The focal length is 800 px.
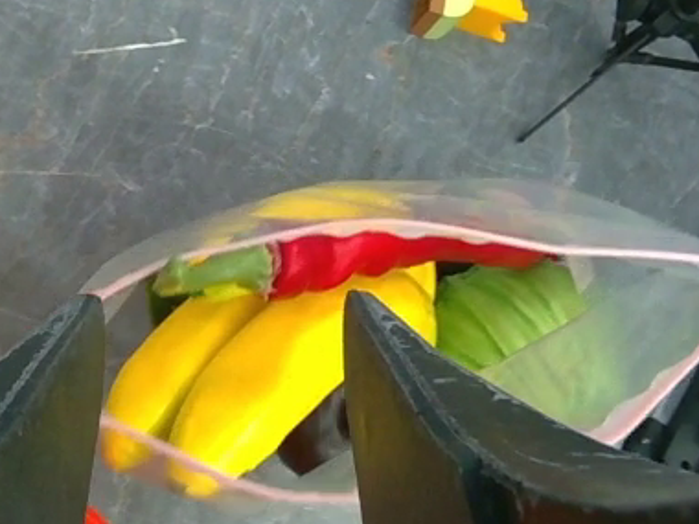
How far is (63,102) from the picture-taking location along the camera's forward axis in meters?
0.446

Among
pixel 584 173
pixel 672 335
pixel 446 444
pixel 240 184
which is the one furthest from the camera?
pixel 584 173

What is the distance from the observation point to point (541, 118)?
55.8 cm

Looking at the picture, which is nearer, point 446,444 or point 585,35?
point 446,444

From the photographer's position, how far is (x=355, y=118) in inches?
20.09

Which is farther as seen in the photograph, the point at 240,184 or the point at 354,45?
the point at 354,45

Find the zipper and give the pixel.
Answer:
(617, 247)

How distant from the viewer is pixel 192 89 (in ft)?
1.561

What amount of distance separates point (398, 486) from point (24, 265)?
14.54 inches

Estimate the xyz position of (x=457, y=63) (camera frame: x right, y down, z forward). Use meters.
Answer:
(0.071, -0.135, 0.545)

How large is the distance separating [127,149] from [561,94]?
0.992ft

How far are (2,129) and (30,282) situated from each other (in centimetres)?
9.1

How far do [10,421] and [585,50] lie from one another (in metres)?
0.567

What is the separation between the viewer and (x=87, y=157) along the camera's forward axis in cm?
44.5

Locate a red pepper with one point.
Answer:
[359,256]

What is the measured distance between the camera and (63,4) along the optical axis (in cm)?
45.8

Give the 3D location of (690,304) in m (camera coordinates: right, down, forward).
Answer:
(0.091, 0.011, 0.232)

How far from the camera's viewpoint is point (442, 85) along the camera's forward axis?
0.537 meters

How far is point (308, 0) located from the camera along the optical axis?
516 millimetres
